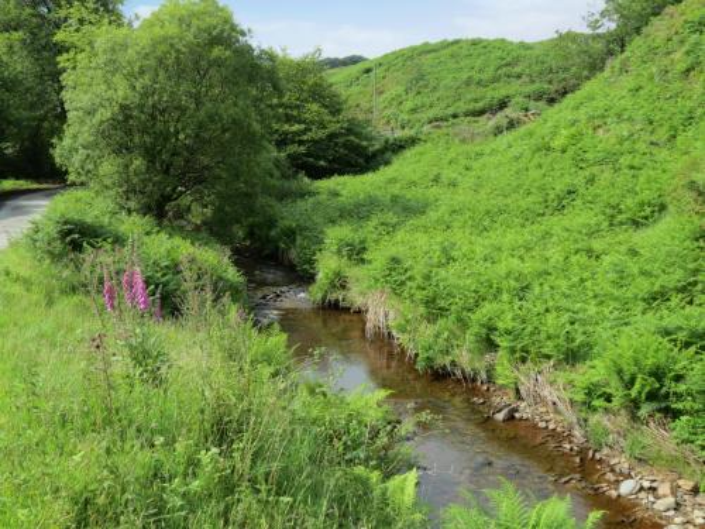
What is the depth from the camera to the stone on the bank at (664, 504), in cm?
696.5
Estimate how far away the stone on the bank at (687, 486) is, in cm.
707.4
